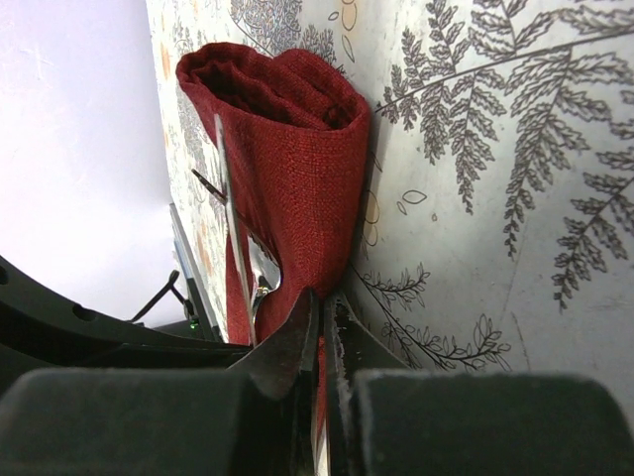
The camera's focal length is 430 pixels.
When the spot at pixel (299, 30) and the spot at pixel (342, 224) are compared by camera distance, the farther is the spot at pixel (299, 30).
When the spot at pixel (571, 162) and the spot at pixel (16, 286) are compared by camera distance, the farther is the spot at pixel (16, 286).
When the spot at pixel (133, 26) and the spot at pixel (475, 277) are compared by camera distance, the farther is the spot at pixel (133, 26).
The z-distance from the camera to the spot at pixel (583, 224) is 65mm.
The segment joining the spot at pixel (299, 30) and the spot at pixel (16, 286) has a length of 126mm.
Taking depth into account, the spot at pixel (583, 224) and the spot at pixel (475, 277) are 27mm apart.
